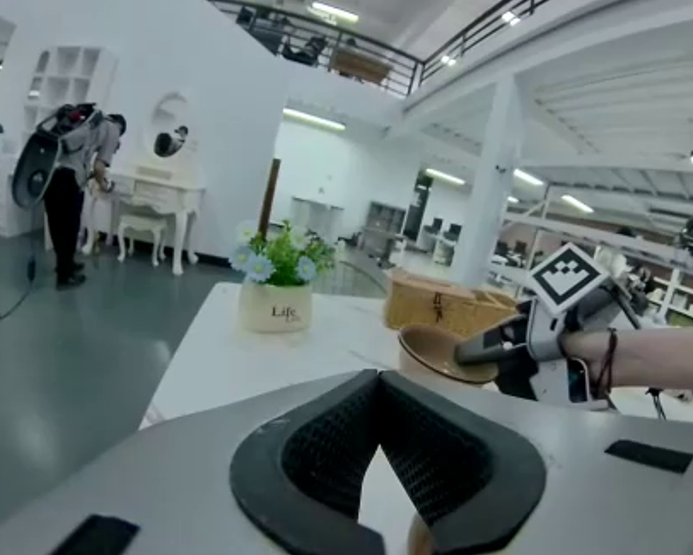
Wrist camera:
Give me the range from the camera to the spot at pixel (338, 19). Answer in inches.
The distance from the camera to the spot at pixel (338, 19) is 189.7 in.
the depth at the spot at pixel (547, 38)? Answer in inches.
From where the picture was taken, the spot at pixel (547, 38) is about 43.3 in away.
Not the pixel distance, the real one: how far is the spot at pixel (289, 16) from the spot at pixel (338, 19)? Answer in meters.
The estimated distance from the spot at pixel (338, 19) to the spot at pixel (289, 16) is 3.104 m.
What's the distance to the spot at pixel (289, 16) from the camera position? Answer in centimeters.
Along the camera's viewing axis, the spot at pixel (289, 16) is 299.2 cm out.
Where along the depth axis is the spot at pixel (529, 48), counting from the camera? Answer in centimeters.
The distance between the lens and the spot at pixel (529, 48) is 127.4 cm.
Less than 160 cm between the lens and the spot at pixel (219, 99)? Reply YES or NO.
NO
